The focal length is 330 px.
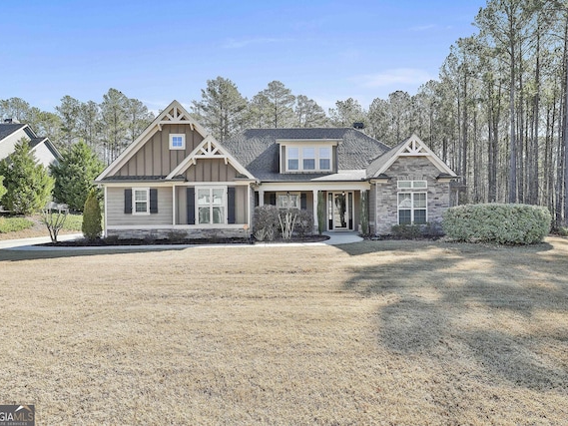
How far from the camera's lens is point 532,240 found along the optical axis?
37.9ft

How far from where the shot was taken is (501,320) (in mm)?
4429

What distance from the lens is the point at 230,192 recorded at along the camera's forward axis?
47.7 feet

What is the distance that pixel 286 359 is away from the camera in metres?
3.39

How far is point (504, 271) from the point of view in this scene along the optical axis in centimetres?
747

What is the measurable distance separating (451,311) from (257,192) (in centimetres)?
1324

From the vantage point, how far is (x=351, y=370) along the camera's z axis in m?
3.16

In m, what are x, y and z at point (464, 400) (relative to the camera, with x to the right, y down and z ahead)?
(1.50, 1.55, 2.69)

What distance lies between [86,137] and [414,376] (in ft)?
151

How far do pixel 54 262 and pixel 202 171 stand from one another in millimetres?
6699

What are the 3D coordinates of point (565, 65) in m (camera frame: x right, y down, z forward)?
(15.61, -8.19, 17.89)

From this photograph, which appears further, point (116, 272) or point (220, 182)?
point (220, 182)

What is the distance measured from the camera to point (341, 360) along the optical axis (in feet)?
11.0

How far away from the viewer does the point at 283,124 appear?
36.3 metres

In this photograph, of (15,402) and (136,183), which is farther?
(136,183)

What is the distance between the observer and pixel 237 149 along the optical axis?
19.5m

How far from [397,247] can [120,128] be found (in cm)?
3786

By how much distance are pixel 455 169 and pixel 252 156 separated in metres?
21.4

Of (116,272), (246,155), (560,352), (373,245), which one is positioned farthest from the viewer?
(246,155)

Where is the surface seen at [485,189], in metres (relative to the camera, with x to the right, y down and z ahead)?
(24.75, -2.95, 39.79)

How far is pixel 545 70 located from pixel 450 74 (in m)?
7.37

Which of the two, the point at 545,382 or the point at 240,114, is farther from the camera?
the point at 240,114

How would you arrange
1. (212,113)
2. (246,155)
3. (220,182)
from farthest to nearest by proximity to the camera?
(212,113) → (246,155) → (220,182)
